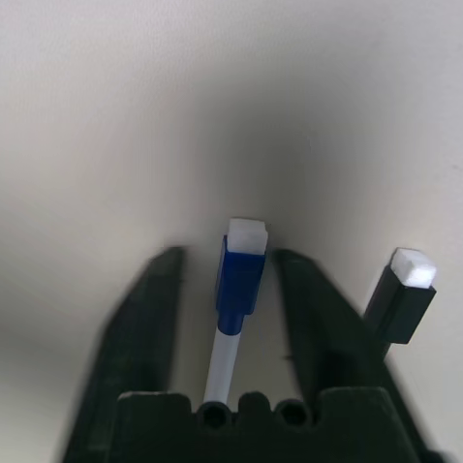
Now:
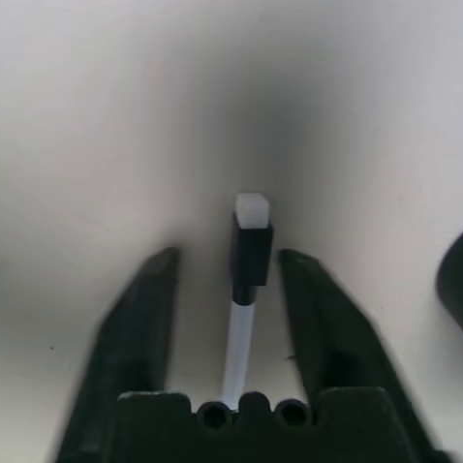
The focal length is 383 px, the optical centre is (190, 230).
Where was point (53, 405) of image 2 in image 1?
hidden
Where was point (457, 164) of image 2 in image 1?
out of view
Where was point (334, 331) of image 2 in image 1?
on the gripper
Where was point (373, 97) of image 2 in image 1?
out of view
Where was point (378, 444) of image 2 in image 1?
on the gripper
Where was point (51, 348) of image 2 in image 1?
hidden
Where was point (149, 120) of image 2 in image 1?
[346, 180]
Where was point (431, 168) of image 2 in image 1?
out of view
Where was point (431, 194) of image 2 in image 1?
out of view
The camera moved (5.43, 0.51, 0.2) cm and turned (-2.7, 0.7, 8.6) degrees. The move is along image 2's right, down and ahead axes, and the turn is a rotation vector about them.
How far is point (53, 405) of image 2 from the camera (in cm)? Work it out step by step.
Same point in image 1: hidden, so can't triangulate
Depth by eye: about 18.3 cm
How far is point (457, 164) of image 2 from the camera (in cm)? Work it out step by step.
Same point in image 1: out of view, so can't triangulate
Depth by eye: about 12.3 cm
